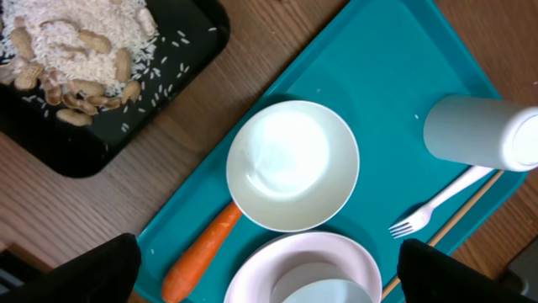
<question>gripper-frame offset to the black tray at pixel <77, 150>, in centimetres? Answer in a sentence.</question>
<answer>The hand-frame displacement from the fingertips to the black tray at pixel <77, 150> is 17.7 cm to the left, 3.6 cm down and 15.4 cm forward.</answer>
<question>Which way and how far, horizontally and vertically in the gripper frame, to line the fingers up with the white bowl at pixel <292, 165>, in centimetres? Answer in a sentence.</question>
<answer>It's 2.4 cm to the right and 6.6 cm down.</answer>
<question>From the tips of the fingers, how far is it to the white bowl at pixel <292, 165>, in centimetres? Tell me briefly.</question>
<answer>19.3 cm, roughly.</answer>
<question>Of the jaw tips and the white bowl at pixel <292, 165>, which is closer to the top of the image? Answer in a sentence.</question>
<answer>The white bowl at pixel <292, 165> is closer to the top edge than the jaw tips.</answer>
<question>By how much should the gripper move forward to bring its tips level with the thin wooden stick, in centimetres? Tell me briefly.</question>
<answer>20.3 cm in the pointing direction.</answer>
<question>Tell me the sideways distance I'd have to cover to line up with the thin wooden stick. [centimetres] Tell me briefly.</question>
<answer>Should be 24.7 cm to the right.</answer>
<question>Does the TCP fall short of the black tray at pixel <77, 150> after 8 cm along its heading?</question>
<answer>Yes.</answer>
